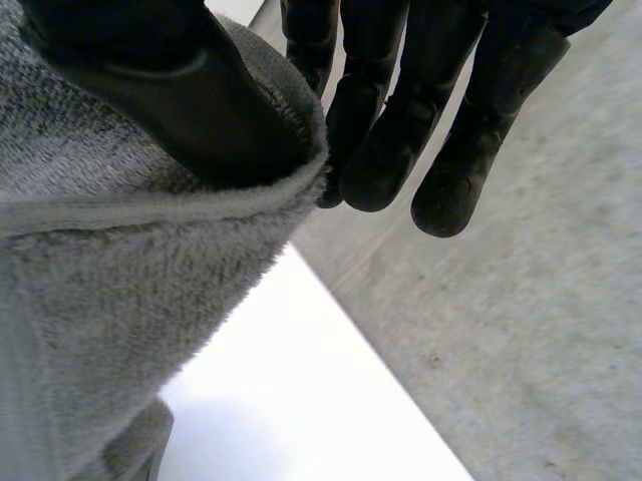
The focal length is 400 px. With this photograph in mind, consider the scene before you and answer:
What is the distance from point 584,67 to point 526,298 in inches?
13.15

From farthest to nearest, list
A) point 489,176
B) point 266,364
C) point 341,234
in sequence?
point 341,234
point 489,176
point 266,364

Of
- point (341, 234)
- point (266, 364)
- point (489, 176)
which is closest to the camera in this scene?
point (266, 364)

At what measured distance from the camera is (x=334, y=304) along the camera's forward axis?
0.728m

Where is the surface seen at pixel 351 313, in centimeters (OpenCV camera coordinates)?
(6.3, 14.0, 72.7)

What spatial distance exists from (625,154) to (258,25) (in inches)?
29.46

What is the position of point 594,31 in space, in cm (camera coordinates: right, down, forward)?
(38.2, -28.4, 54.1)

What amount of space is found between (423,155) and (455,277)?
20.9 cm

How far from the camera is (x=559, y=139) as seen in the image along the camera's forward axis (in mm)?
559

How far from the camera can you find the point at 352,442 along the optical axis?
494mm

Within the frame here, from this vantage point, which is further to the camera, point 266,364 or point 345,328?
point 345,328

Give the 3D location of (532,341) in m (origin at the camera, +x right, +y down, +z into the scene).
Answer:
(0.310, 0.151, 0.567)

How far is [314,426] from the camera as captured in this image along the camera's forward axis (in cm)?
48.3

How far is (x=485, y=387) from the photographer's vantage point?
599 millimetres

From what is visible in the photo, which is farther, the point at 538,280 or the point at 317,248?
the point at 317,248

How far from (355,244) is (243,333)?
0.285 meters

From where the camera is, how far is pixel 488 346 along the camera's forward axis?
0.600 metres

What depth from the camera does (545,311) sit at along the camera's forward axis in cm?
56.0

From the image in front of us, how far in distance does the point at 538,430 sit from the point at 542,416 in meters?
0.022

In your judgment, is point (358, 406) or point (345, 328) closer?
point (358, 406)

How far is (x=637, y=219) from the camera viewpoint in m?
0.507

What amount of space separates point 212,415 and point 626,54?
0.688 m

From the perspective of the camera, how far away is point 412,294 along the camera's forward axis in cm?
66.8
